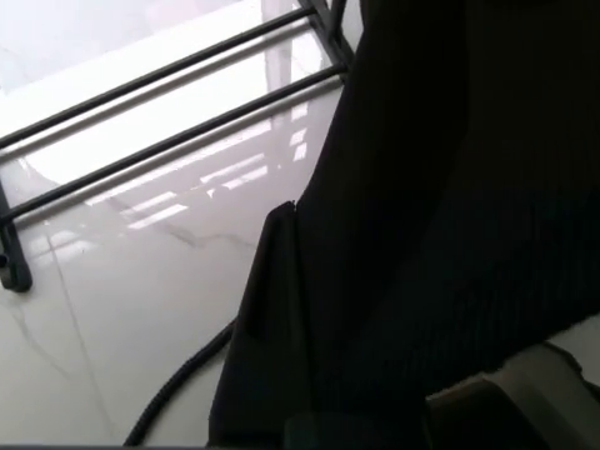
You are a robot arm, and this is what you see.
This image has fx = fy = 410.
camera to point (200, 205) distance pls I'd estimate 73.6cm.
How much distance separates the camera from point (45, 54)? 78.3cm from the camera.
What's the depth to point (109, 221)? 71.9cm, roughly.
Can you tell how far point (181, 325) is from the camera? 68.5cm.
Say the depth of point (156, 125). Approximately 76.4cm.
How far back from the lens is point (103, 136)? 75.4cm, roughly.
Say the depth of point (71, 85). Somewhere near 77.2cm.
